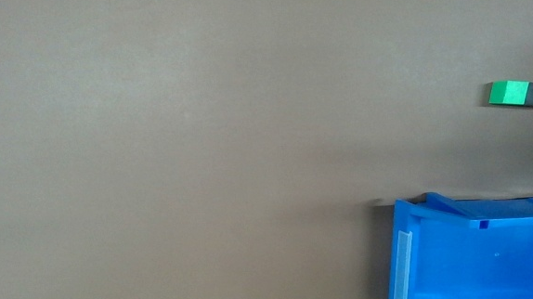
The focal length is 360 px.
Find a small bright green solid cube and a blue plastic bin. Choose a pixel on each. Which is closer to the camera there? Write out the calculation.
Small bright green solid cube: at (505, 92), depth ≈ 56.6 cm
Blue plastic bin: at (473, 281), depth ≈ 66.9 cm
Compare the depths: 56.6 < 66.9
Answer: small bright green solid cube
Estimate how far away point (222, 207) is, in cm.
62.7
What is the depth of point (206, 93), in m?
0.58
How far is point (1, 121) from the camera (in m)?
0.59
